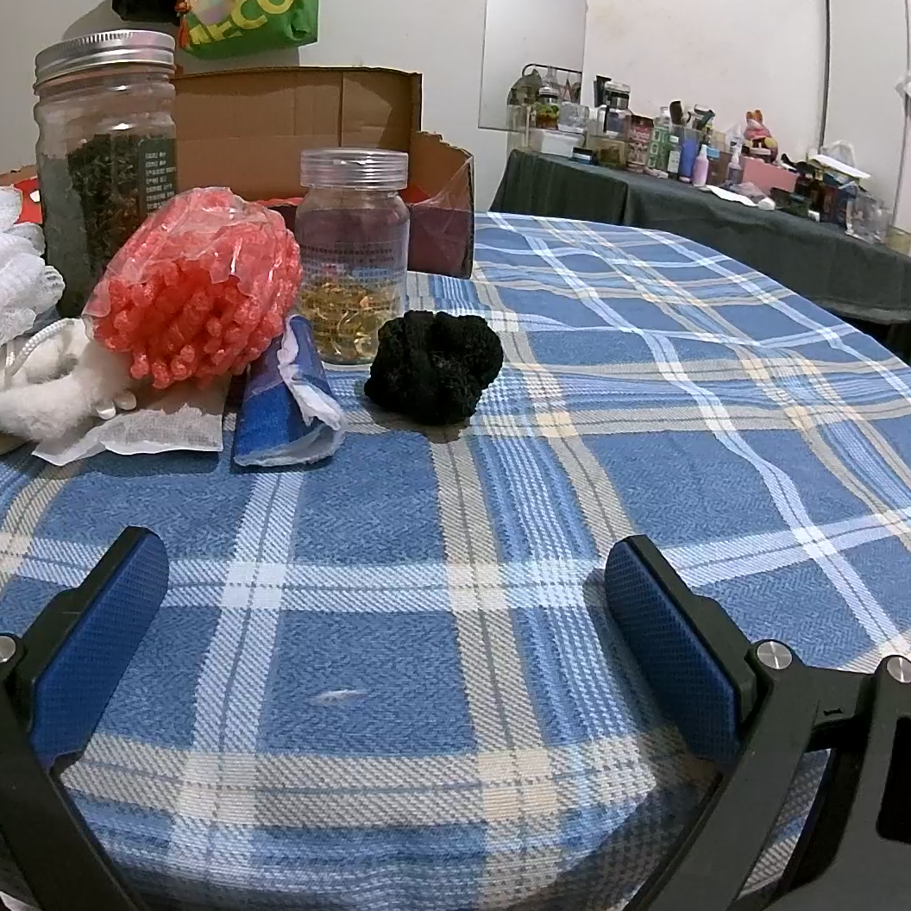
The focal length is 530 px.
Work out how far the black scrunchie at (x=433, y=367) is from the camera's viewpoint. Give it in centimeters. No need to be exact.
15
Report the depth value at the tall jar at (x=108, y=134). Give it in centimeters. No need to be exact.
15
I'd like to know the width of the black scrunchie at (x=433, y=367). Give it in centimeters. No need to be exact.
4
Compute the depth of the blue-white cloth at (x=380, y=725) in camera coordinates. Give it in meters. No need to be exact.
0.08
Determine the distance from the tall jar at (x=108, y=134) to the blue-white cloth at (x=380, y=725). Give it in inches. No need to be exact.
7
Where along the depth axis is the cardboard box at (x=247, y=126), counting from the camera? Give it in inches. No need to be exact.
19
